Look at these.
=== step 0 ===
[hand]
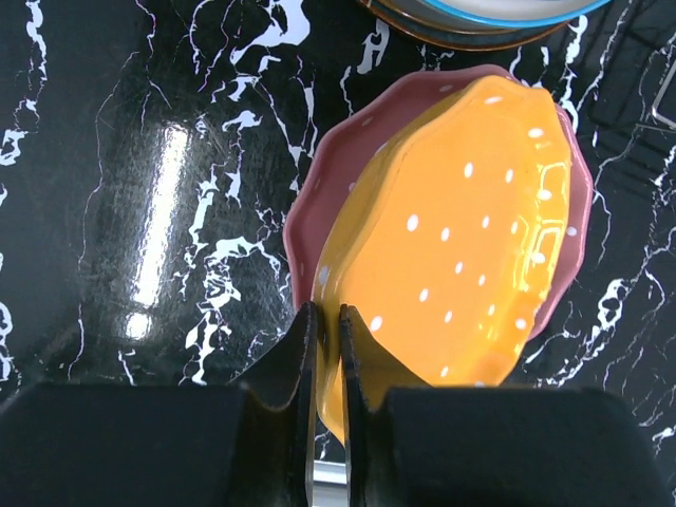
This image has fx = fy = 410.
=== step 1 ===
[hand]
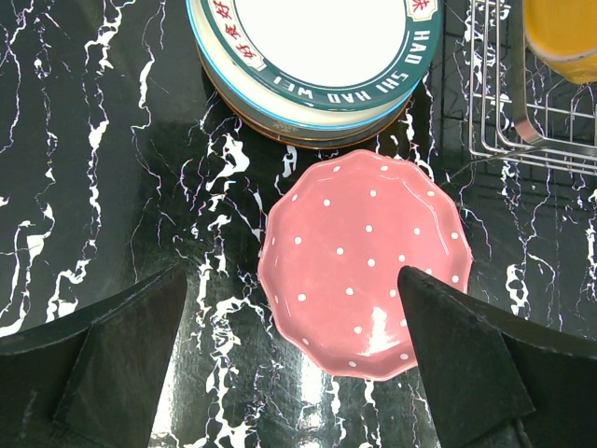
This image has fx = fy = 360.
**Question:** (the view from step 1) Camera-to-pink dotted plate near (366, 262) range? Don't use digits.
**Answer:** three hundred twenty-six millimetres

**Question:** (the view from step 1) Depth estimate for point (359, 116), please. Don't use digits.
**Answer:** two hundred eighty-five millimetres

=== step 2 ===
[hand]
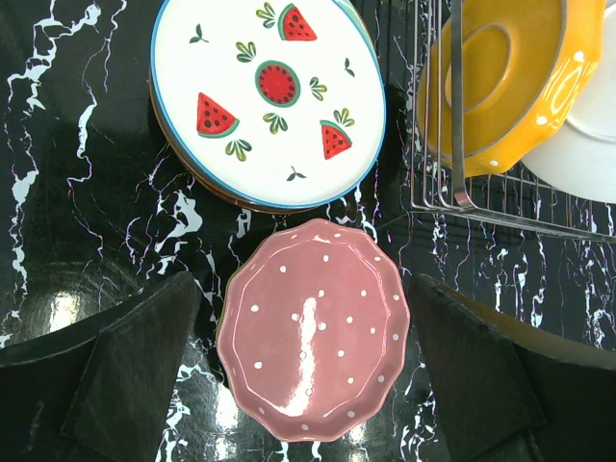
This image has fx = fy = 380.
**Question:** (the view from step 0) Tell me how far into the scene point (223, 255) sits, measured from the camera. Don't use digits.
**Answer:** two hundred sixty-one millimetres

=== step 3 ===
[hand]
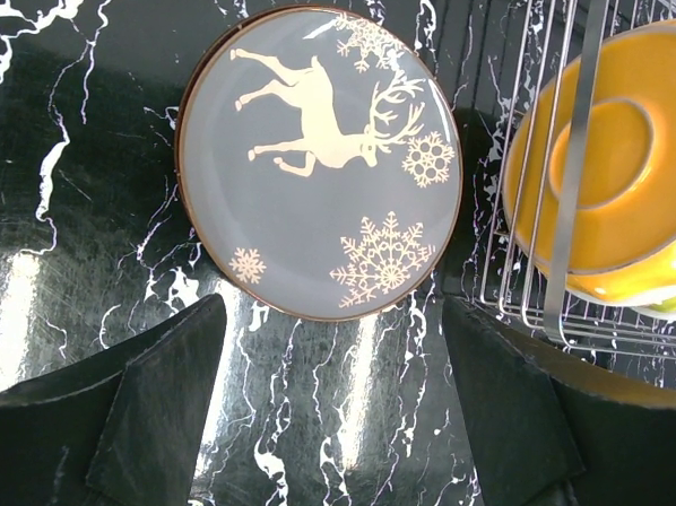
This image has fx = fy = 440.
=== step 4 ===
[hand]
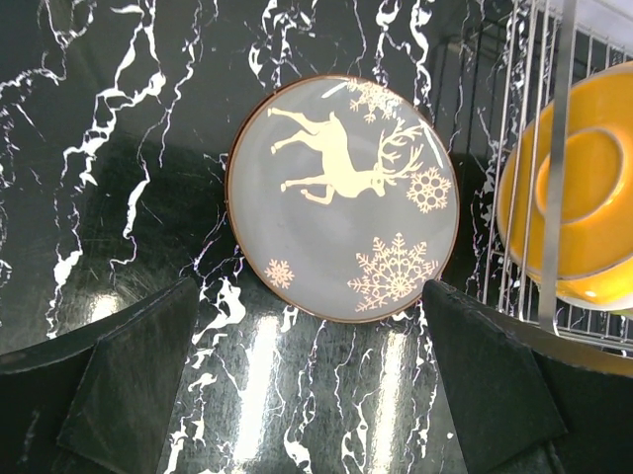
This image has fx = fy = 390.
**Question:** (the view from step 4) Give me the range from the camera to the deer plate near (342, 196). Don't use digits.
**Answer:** three hundred forty-three millimetres

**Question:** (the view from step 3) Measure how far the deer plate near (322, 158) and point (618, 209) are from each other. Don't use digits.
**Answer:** one hundred ninety-eight millimetres

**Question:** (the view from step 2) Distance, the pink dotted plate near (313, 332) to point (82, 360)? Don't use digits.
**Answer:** two hundred eighty-seven millimetres

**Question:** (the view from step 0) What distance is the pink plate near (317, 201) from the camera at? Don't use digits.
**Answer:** two hundred eighteen millimetres

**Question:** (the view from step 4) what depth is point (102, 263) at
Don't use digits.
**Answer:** two hundred ninety-three millimetres

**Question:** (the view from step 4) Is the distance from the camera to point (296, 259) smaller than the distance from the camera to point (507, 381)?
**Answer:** no

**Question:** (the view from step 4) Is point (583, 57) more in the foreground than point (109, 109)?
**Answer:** no

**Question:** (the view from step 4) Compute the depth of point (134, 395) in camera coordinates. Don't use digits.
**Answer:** ninety-seven millimetres

